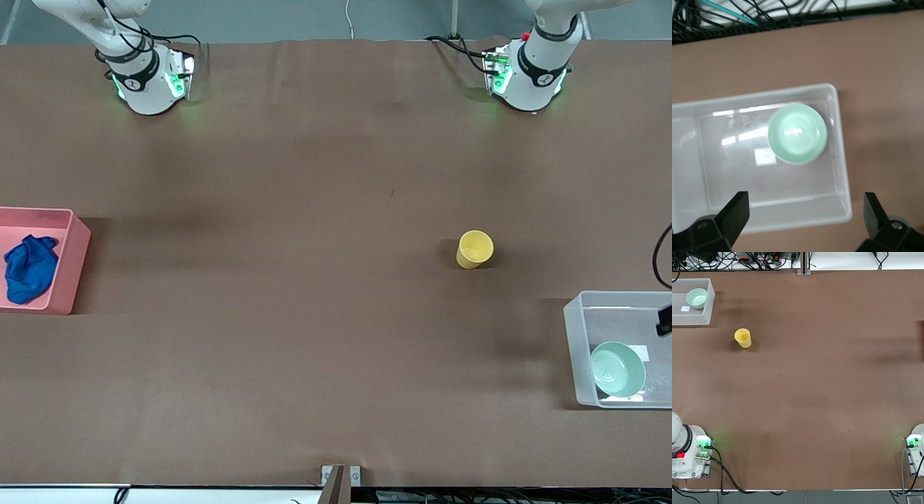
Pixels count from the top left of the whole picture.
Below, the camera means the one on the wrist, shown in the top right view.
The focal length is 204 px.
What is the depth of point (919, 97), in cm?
44.1
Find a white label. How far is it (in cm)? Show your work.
Location: (765, 156)
Opposite edges: (755, 158), (775, 155)
Apparent size = √((775 - 755)² + (158 - 155)²) = 20 px
Physical size ≈ 4.5 cm
Distance = focal length · physical size / apparent size = 204 · 4.5 / 20 = 45.9 cm
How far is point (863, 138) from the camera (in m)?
0.44
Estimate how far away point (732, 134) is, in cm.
44.3
